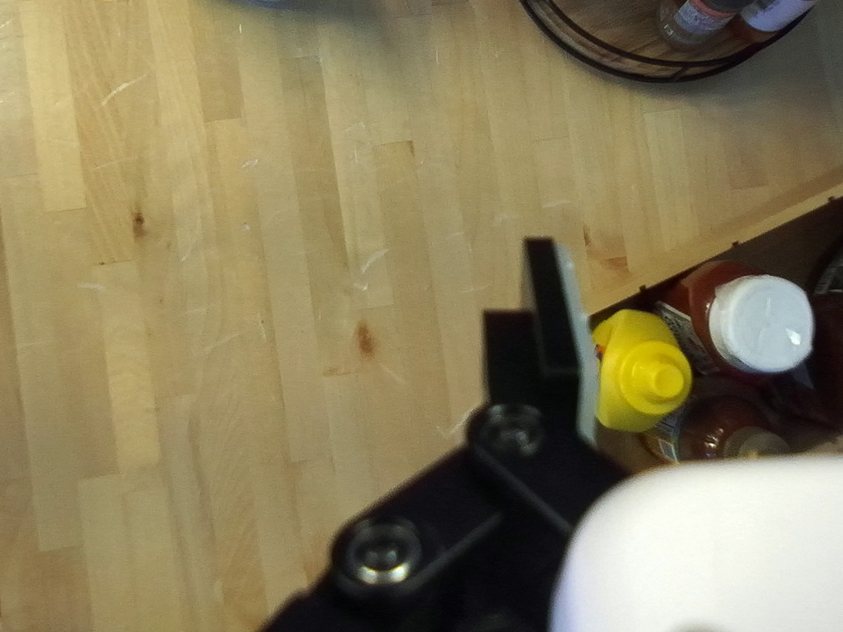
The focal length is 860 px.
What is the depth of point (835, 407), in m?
0.494
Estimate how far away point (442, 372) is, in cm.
59.8
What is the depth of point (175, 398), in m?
0.582
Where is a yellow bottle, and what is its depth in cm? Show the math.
Location: (643, 368)
Edges: (640, 311), (646, 429)
Size in pixels = √((646 - 640)² + (429 - 311)²) = 118 px
Actual size ≈ 6.7 cm
Depth = focal length · actual size / size in pixels = 860 · 6.7 / 118 = 48.8 cm
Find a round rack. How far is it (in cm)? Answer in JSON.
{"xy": [588, 2], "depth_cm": 59.7}
